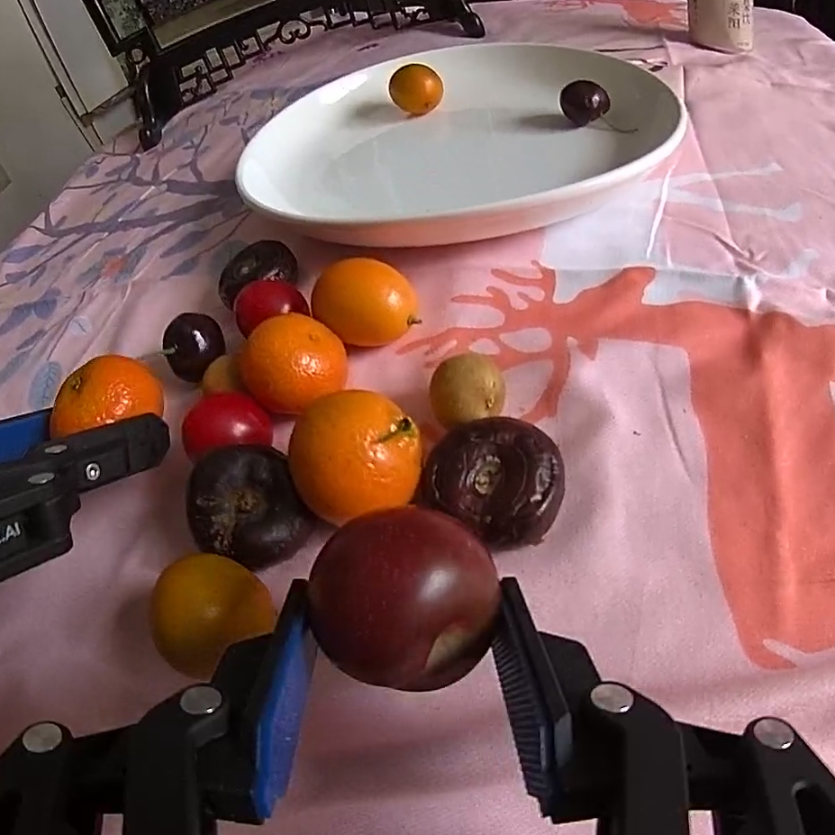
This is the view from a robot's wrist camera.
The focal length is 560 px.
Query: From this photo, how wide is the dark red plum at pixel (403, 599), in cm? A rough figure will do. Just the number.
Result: 4
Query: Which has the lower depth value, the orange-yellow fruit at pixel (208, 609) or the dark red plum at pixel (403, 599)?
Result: dark red plum
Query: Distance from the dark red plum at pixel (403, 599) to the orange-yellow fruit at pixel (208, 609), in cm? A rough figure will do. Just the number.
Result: 6
